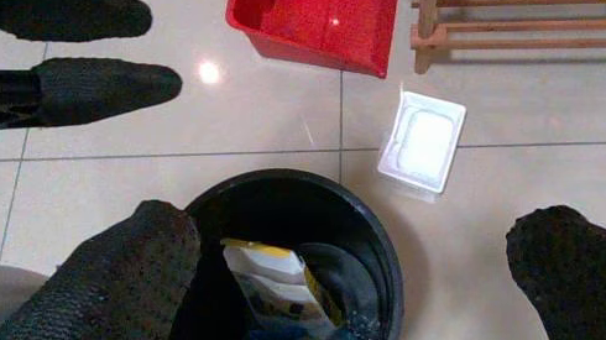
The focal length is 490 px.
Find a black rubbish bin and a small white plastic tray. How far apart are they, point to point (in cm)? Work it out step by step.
Black rubbish bin: pixel (395, 282), depth ≈ 46.4 cm
Small white plastic tray: pixel (423, 141), depth ≈ 74.2 cm
Gap in the image plane ≈ 17.2 cm
Depth gap = 74.2 - 46.4 = 27.8 cm
Straight-line distance = √(gap in the image plane² + depth gap²) = √(17.2² + 27.8²) = 32.7 cm
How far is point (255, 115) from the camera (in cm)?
79.1
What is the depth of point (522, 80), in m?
0.749
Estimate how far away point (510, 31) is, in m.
0.759
